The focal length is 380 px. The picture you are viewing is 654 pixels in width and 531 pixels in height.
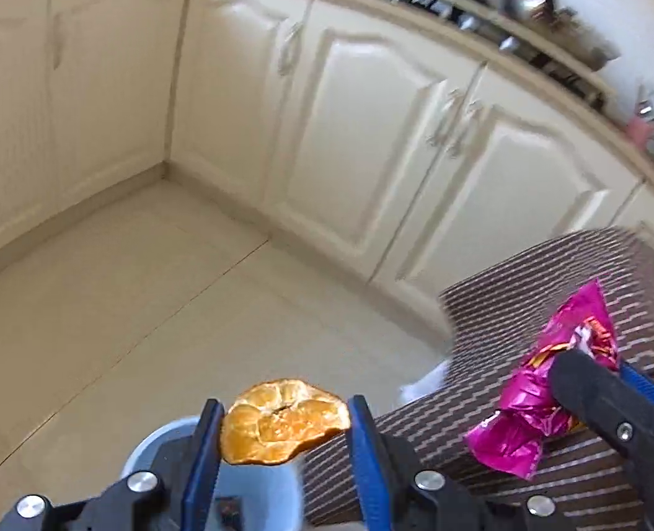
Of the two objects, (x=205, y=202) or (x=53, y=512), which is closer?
(x=53, y=512)

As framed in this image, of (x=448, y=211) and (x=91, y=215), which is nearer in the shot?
(x=448, y=211)

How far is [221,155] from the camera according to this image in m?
1.112

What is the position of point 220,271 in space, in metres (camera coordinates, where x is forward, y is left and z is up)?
(1.044, 0.298, -0.013)

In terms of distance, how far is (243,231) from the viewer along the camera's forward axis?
1203mm

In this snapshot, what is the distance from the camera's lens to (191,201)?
4.062 feet

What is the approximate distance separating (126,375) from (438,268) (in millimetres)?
790

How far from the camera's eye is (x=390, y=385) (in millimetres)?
955

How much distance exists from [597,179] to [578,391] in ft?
2.517

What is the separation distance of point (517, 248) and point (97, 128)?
1.123 meters

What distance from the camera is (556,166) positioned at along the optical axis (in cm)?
67.5

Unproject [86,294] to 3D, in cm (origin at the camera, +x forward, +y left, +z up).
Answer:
(83.8, 61.4, -5.9)

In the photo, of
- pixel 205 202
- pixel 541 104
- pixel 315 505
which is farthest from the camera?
pixel 205 202

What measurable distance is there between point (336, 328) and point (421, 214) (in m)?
0.382

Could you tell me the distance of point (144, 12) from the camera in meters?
0.768

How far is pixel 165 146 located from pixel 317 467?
1151mm

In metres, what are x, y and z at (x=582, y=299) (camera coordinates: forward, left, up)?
(0.128, -0.103, -0.010)

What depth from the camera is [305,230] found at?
1101 mm

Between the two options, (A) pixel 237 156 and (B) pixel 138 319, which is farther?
(A) pixel 237 156

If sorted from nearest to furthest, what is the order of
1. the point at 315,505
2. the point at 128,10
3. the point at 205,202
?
the point at 315,505 < the point at 128,10 < the point at 205,202

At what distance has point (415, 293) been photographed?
1.015 metres

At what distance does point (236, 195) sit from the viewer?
1166mm

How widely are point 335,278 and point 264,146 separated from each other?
441 millimetres
